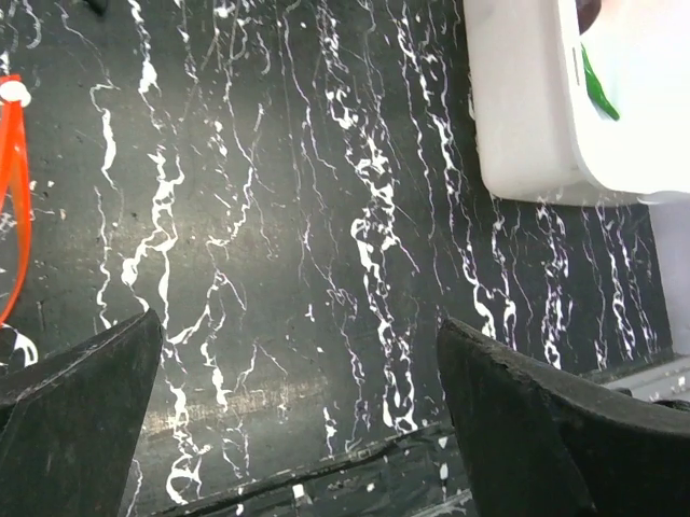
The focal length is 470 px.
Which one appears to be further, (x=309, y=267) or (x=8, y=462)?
(x=309, y=267)

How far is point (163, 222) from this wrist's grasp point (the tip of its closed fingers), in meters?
0.255

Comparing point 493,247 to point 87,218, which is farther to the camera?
point 493,247

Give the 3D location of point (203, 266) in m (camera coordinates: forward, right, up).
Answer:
(0.375, -0.117, -0.007)

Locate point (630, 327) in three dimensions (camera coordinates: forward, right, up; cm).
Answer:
(68.1, 39.5, -9.7)

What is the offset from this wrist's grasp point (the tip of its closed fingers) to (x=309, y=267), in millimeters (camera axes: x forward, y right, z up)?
(279, -17, 12)

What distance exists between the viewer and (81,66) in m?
0.342

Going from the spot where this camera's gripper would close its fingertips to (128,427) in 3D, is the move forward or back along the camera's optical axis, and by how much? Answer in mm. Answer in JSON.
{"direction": "back", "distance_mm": 30}

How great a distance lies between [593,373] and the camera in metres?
0.627

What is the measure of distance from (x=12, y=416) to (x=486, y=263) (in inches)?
20.65

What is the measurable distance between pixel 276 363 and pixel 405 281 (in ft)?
0.530

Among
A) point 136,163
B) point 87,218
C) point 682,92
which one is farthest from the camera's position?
point 682,92

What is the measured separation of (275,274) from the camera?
40.9 cm

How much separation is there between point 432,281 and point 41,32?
0.413 m

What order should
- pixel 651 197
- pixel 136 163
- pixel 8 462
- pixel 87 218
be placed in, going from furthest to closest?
pixel 651 197, pixel 136 163, pixel 87 218, pixel 8 462

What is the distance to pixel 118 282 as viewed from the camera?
13.35 inches

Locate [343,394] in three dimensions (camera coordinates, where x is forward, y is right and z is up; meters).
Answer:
(0.430, -0.002, -0.126)

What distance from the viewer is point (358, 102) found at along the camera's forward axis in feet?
1.571

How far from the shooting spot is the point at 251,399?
384 millimetres

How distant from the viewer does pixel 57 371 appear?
0.090m

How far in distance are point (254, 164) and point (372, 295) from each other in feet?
0.551

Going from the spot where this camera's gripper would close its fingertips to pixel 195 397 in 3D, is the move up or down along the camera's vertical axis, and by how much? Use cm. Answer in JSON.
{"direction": "down", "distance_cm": 9.1}

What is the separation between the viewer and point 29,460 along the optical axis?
0.075 m

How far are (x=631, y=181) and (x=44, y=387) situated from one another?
495 millimetres

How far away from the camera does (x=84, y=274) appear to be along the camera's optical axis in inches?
12.90

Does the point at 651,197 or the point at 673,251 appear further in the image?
the point at 673,251

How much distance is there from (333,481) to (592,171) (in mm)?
354
